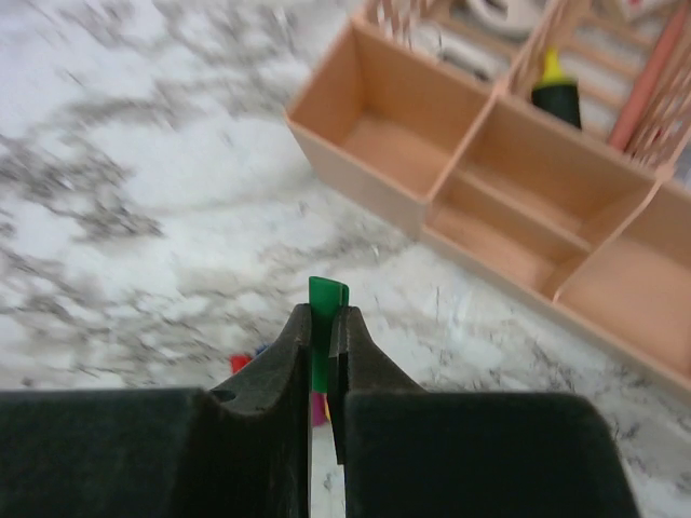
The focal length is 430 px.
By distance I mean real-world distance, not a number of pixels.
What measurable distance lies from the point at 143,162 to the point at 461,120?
0.754 ft

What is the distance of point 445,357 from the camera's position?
0.873 ft

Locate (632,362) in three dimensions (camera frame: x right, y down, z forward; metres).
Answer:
(0.155, 0.055, 0.228)

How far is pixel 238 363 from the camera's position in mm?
273

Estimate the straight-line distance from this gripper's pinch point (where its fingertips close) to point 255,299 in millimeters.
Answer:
149

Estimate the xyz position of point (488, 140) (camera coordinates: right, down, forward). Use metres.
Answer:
(0.078, -0.067, 0.235)

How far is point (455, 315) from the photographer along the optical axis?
27.0cm

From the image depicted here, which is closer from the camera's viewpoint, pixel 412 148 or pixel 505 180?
pixel 505 180

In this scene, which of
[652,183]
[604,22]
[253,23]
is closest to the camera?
[652,183]

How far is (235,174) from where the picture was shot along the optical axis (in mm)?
303

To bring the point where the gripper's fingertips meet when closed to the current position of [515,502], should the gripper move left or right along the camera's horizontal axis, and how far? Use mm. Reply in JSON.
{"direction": "right", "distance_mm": 19}

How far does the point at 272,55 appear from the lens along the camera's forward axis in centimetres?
31.5

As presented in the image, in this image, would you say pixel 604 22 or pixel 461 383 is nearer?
pixel 461 383

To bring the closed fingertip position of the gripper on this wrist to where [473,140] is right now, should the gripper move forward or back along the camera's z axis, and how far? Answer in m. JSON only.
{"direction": "forward", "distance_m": 0.055}

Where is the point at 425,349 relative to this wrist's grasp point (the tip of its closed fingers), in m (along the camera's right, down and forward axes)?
(0.056, 0.037, 0.119)

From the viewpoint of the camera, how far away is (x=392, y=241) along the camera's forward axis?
0.282 meters

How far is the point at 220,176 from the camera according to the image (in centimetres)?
30.5

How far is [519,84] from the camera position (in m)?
0.268

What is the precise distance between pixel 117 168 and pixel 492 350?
0.296m

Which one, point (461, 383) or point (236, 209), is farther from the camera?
point (236, 209)

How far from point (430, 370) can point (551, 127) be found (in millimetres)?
154

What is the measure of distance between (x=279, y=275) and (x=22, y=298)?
0.195 meters

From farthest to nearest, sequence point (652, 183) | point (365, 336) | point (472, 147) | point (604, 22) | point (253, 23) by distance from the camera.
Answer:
1. point (253, 23)
2. point (604, 22)
3. point (472, 147)
4. point (652, 183)
5. point (365, 336)

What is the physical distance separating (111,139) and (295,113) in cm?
18.9

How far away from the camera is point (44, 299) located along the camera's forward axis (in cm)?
30.7

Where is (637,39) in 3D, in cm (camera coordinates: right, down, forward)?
(19.2, -14.7, 27.9)

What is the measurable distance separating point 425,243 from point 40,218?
0.287 meters
